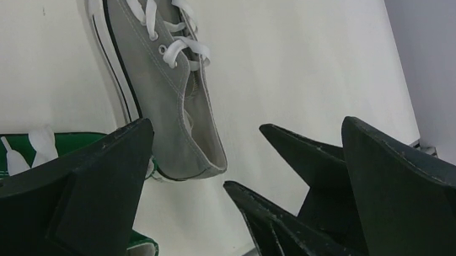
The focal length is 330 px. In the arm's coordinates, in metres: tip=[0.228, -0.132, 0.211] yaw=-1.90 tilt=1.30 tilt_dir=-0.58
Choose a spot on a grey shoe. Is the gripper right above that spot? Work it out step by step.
Grey shoe: at (142, 20)
Going straight down, the gripper lands at: (100, 160)
Gap right in the image ≈ 0.003 m
Gap up in the image ≈ 0.119 m
Image right, in the arm's axes = (cos(yaw), sin(yaw)) = (cos(-1.90), sin(-1.90)) = (-0.323, -0.946)
Image up, in the arm's axes = (-sin(yaw), cos(yaw)) = (0.946, -0.323)
Move = gap right · image right + gap up · image up = 0.003 · (-0.323, -0.946) + 0.119 · (0.946, -0.323) = (0.112, -0.041) m
Target = tip + move = (0.228, -0.132) + (0.112, -0.041) = (0.340, -0.173) m
Distance to move = √(0.112² + (-0.041)²) = 0.119 m
Lined up (within 0.02 m)? 0.119 ≥ 0.02, so no
